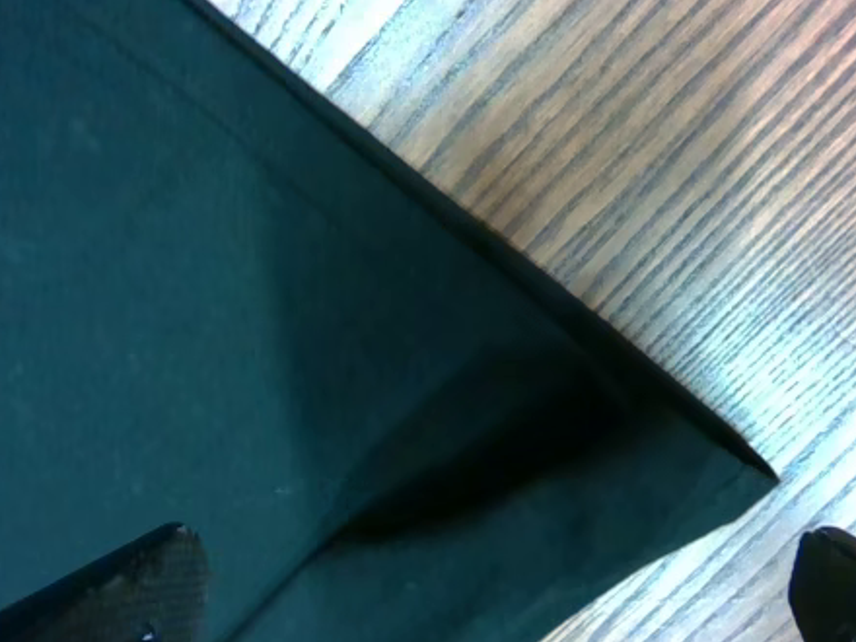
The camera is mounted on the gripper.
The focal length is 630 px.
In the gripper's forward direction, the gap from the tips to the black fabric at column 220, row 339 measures 3.1 inches.
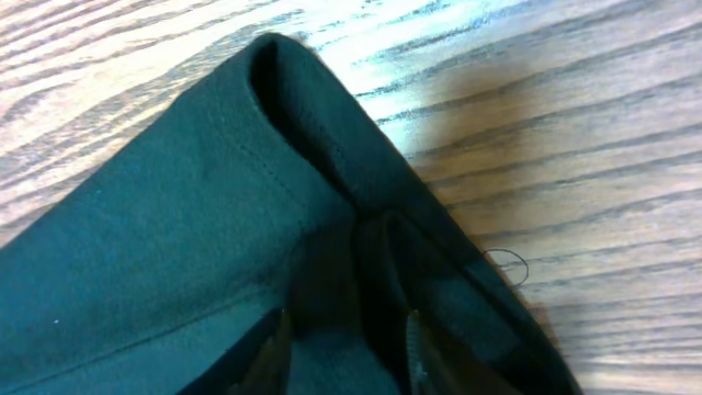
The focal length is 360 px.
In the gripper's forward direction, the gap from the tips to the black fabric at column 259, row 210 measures 1.1 inches.
